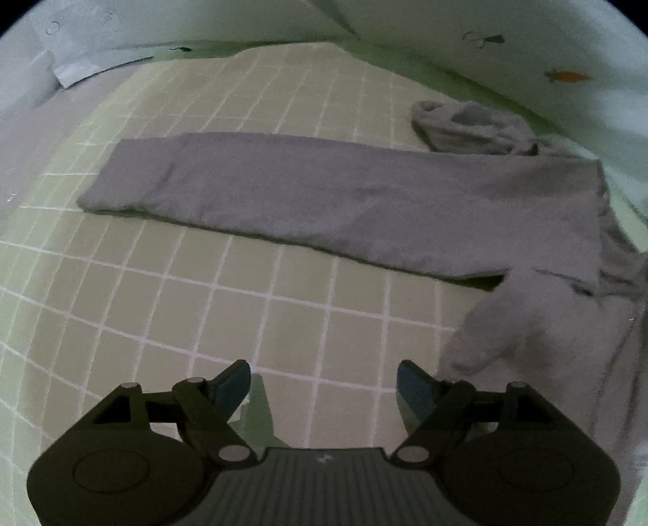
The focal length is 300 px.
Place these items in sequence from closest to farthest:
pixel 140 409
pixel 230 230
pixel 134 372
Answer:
pixel 140 409, pixel 134 372, pixel 230 230

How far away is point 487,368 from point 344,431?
94 millimetres

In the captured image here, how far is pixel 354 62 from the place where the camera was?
308mm

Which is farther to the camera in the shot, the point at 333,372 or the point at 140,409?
the point at 333,372

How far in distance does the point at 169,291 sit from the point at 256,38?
1.310ft

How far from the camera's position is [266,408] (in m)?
0.145

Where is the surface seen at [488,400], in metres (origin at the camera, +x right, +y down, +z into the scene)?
(0.053, 0.037, 0.082)

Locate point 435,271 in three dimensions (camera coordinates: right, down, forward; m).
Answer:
(0.073, -0.009, 0.184)

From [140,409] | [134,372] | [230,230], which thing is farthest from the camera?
[230,230]

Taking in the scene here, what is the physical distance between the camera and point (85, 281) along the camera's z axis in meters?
0.159

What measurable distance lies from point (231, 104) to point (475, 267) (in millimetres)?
257

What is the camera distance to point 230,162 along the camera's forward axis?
20.9cm

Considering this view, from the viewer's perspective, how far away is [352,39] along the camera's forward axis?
32.0 centimetres

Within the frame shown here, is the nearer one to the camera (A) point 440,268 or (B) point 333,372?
(B) point 333,372

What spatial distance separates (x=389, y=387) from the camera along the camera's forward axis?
0.152m

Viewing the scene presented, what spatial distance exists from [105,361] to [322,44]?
447 mm

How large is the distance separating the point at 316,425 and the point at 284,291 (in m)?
0.077

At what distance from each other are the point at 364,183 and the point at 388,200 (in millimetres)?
23

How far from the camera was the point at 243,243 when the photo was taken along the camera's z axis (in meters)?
0.182

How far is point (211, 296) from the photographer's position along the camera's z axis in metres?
0.167

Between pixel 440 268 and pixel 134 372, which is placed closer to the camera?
pixel 134 372

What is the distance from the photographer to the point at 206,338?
0.513 ft

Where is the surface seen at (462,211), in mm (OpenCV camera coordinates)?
(108, -57, 210)
